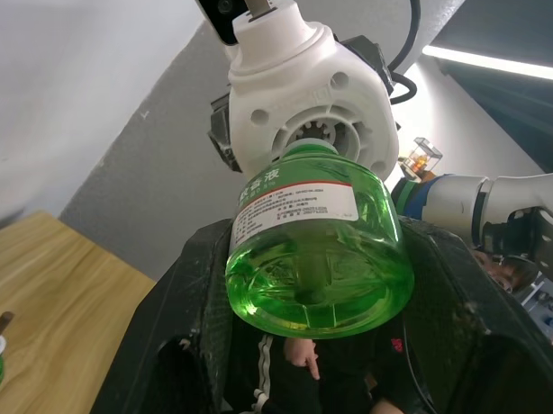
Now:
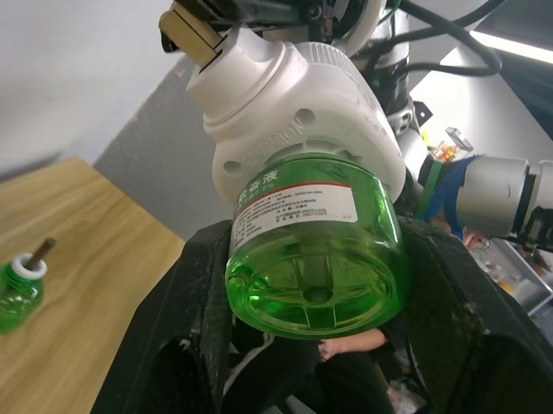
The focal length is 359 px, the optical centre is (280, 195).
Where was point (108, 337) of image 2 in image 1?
[82, 404]
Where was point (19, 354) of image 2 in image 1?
out of view
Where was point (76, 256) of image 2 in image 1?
[43, 319]
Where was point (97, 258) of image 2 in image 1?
[67, 318]
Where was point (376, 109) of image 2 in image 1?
moved
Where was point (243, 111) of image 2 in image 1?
moved
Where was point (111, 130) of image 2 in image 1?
[76, 178]
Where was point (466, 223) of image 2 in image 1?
hidden
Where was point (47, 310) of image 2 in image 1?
[10, 387]
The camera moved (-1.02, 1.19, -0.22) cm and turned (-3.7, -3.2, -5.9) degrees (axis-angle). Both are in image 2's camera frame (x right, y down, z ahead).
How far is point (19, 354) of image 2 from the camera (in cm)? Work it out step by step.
Same point in image 1: out of view, so can't triangulate
Depth: about 25.7 cm
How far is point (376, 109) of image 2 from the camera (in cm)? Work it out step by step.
Same point in image 1: it moved, so can't triangulate
Depth: about 10.5 cm
